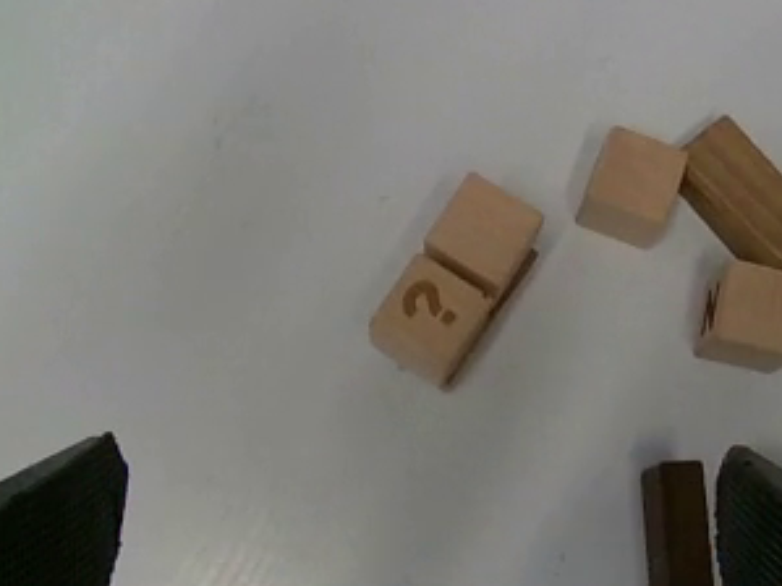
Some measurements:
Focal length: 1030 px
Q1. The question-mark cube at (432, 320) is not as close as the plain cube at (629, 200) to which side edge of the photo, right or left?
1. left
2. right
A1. 2

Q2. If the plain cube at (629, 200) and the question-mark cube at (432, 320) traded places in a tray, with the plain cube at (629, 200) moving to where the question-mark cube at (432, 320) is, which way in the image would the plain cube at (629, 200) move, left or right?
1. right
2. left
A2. 2

